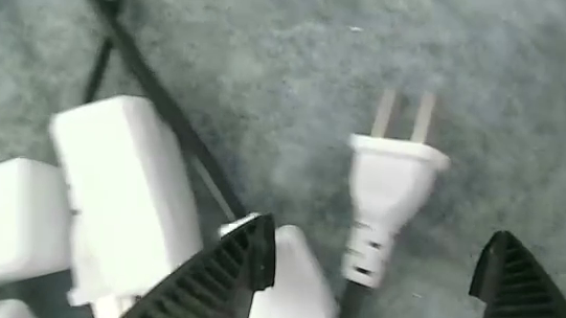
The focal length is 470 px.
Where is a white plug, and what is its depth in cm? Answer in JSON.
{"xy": [19, 208], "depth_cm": 14.0}
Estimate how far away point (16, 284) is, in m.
0.16
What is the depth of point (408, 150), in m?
0.13
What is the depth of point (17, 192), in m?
0.14
